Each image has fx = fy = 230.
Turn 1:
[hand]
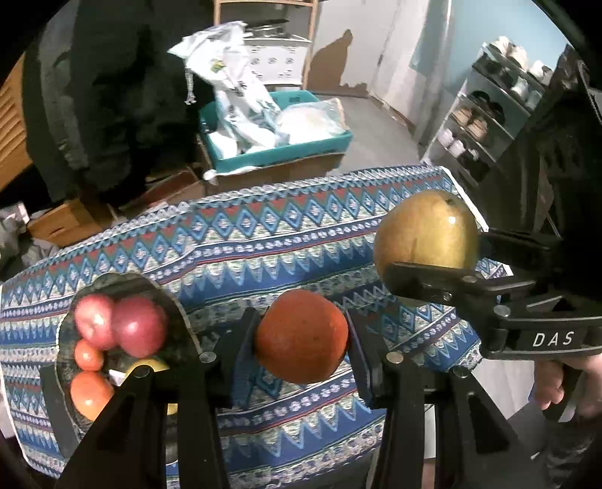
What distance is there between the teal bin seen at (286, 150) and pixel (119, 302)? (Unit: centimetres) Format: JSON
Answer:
{"estimate_cm": 43}
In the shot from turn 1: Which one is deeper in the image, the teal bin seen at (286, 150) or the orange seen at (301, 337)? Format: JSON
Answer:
{"estimate": "teal bin"}
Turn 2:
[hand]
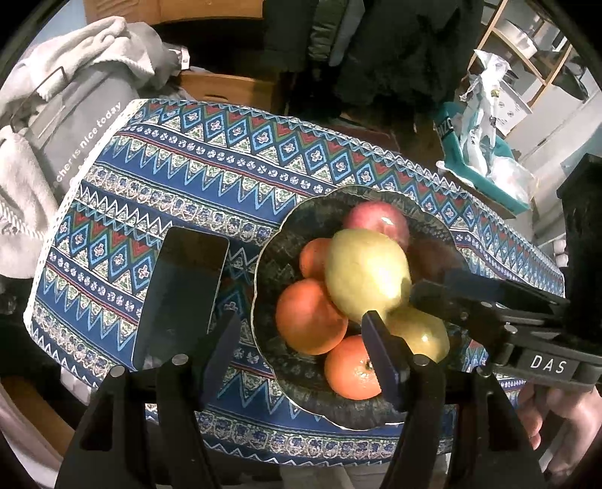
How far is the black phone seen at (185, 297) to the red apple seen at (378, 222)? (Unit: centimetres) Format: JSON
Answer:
{"estimate_cm": 20}
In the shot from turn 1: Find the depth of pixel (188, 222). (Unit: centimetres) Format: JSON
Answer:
{"estimate_cm": 30}
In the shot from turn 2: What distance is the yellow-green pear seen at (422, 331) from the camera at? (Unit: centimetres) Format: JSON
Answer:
{"estimate_cm": 15}
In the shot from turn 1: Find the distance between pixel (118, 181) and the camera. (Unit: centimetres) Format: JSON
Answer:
{"estimate_cm": 39}
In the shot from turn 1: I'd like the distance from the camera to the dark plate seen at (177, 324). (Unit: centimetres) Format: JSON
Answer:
{"estimate_cm": 21}
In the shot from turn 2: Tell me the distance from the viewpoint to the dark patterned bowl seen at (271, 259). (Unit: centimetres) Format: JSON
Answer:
{"estimate_cm": 21}
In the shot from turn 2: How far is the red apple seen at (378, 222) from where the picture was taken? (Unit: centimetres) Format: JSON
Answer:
{"estimate_cm": 20}
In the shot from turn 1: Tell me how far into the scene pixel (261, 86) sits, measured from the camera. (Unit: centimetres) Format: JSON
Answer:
{"estimate_cm": 51}
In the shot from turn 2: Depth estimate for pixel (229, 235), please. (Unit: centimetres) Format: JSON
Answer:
{"estimate_cm": 25}
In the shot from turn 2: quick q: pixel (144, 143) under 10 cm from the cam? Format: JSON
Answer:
{"estimate": false}
